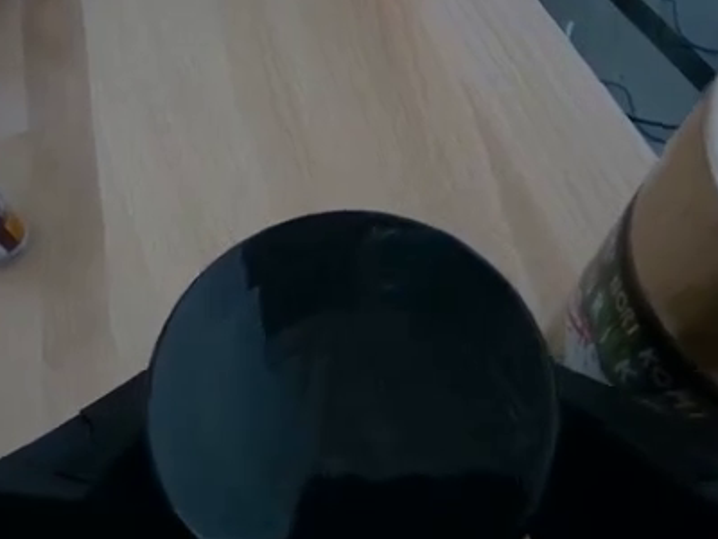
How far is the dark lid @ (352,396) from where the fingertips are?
3.9 cm.
